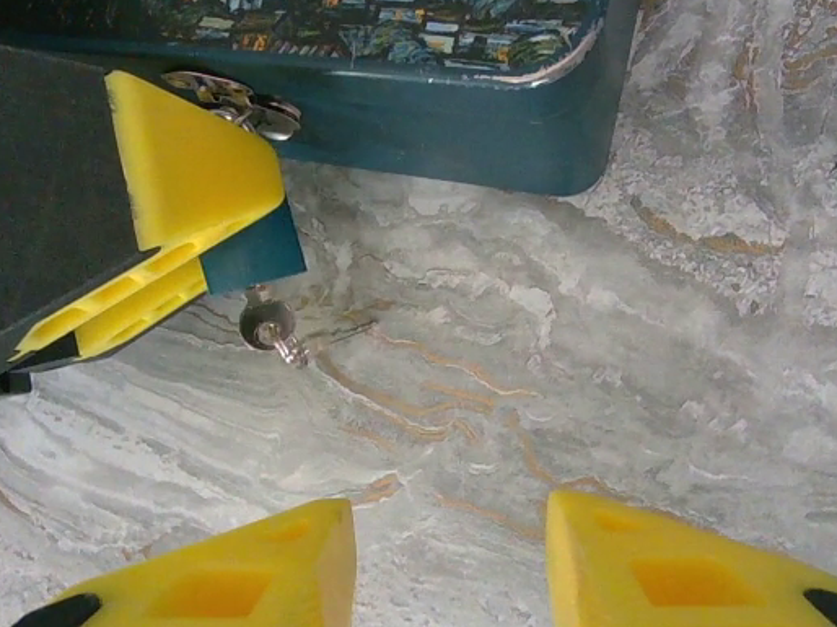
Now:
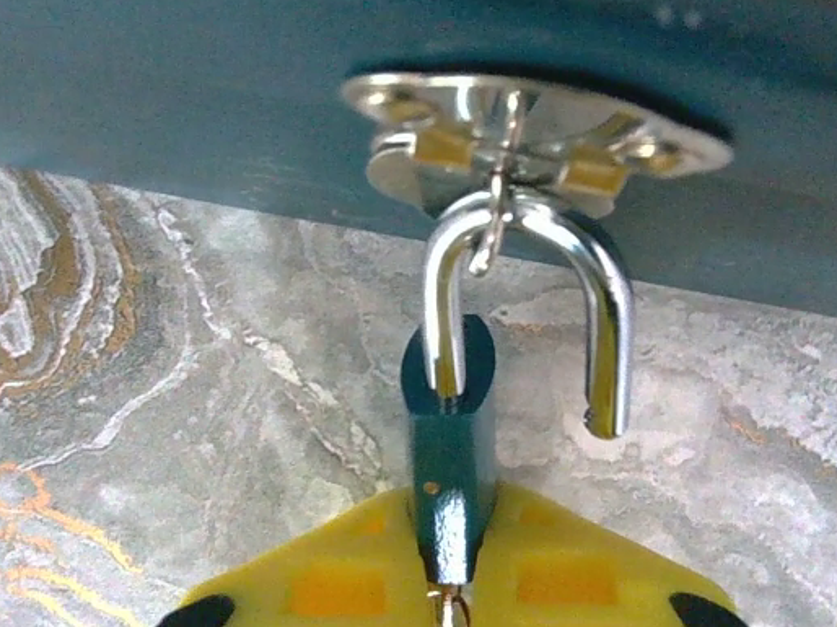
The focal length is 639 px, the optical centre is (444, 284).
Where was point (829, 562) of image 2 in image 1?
[552, 248]
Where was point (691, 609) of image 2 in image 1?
on the gripper
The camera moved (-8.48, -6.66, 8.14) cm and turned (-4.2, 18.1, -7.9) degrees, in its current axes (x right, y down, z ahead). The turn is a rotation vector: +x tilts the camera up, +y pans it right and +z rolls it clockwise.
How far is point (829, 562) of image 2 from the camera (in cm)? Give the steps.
Match in image 1: (552, 248)
Lens distortion: small
With the camera's turn undone = (552, 248) rotated by (4.2, -18.1, 7.9) degrees = (356, 202)
Disparity in x = 356 - 829 = -473 px
Pixels from centre = 356 - 444 = -88 px
Depth = (focal length * move right - pixels from centre * move ahead) / disparity = (639 * (-8.48) - (-88) * 8.14) / (-473) = (-5418.72 - (-716.32)) / (-473) = -4702.4 / (-473) = 9.9 cm
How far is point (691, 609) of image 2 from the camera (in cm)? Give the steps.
Match in image 1: it moves with the camera, so can't triangulate
Depth ~ 6.1 cm
